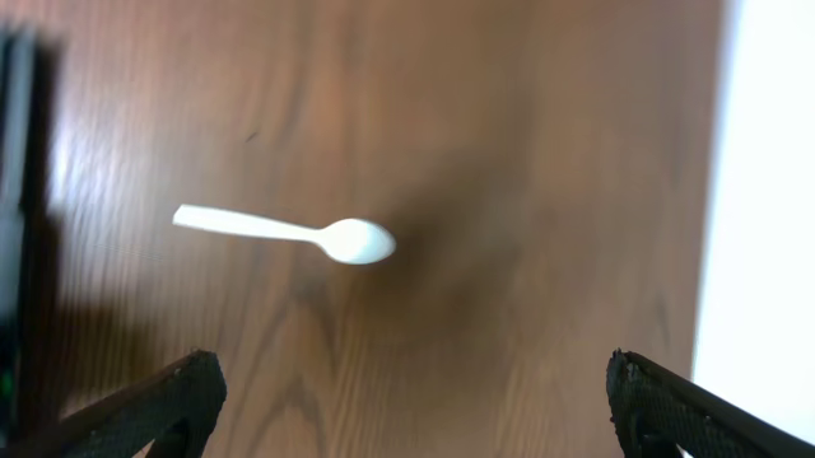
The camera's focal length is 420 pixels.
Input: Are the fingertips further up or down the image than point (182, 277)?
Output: Down
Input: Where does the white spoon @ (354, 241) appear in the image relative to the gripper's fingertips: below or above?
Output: Above
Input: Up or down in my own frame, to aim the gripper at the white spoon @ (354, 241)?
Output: down
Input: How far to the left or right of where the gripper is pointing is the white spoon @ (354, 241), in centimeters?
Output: left 5
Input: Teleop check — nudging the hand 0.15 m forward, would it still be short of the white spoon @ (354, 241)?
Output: Yes
